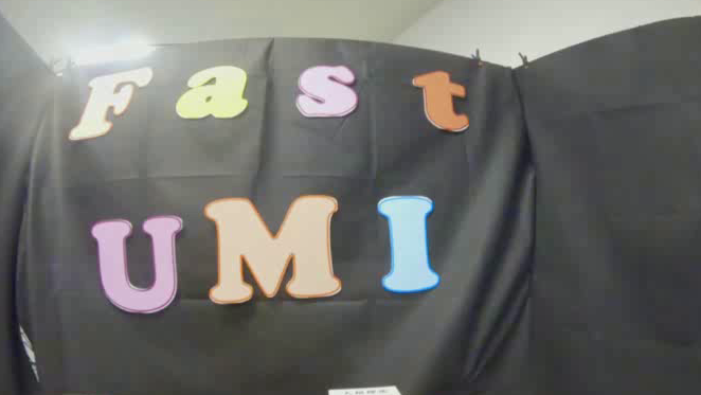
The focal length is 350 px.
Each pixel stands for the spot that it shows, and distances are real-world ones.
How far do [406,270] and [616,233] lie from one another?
63.0 cm

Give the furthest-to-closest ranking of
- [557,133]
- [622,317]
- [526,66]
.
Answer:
1. [526,66]
2. [557,133]
3. [622,317]

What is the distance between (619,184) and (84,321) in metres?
1.635

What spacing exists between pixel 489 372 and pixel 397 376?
321 mm

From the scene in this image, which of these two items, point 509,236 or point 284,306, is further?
point 509,236

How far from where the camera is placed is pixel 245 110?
1040mm

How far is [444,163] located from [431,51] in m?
0.556

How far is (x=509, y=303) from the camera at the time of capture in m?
0.964

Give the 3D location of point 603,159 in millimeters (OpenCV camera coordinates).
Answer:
(729, -182, 827)

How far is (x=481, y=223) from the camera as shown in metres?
1.004

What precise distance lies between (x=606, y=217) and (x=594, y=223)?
0.045 metres

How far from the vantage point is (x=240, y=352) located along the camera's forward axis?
0.827m

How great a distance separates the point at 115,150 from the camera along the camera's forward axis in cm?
94.8

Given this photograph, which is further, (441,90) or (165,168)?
(441,90)

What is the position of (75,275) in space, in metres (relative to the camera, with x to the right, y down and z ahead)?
(-0.850, 0.214, 0.807)

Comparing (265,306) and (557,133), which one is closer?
(265,306)

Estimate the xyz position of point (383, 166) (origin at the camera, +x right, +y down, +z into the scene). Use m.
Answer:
(0.099, -0.108, 1.041)

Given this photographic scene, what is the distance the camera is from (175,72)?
1.062m

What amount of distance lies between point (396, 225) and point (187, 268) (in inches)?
24.04

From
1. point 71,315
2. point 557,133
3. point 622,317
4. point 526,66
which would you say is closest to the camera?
point 622,317

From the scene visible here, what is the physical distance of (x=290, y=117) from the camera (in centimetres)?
105.3

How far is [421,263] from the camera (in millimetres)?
972

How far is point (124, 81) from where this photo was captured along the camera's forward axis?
40.57 inches
